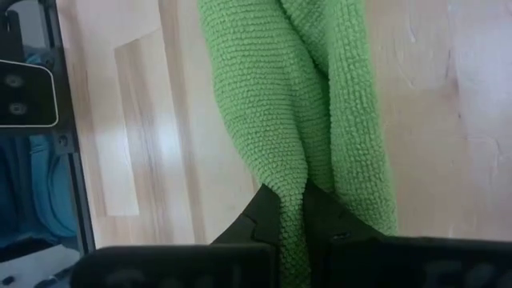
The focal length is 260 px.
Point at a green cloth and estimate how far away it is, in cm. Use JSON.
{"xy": [296, 97], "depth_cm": 10.0}
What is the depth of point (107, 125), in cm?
17.7
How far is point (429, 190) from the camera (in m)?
0.099
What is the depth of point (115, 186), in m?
0.178
